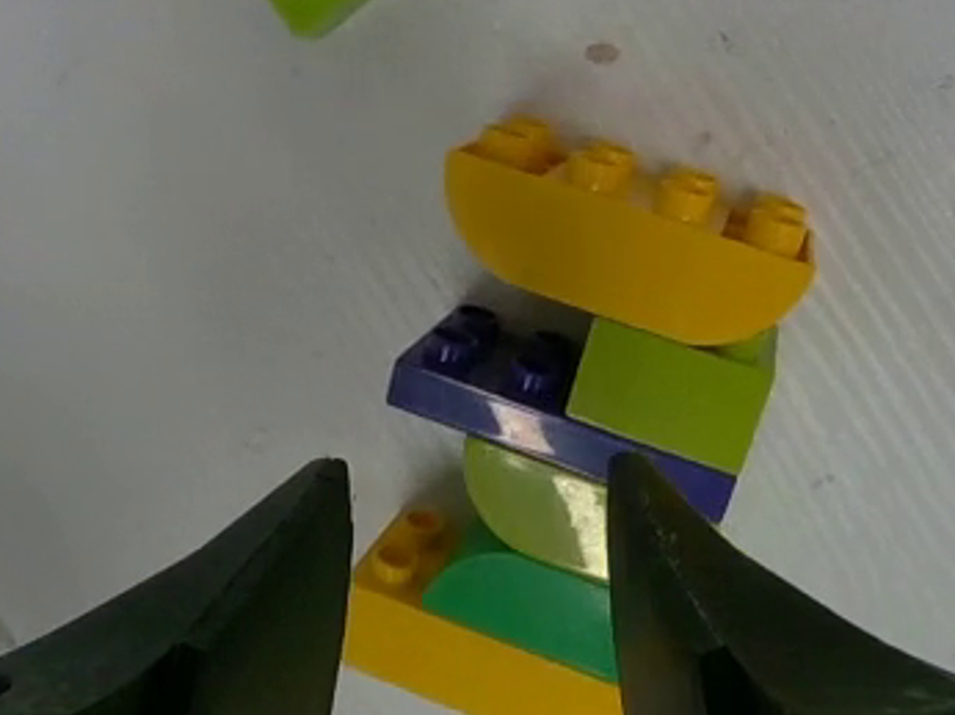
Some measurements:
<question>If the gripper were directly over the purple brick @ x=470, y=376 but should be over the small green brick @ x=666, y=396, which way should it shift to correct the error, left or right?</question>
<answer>Right.</answer>
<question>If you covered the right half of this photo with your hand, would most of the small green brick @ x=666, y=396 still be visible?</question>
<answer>No.</answer>
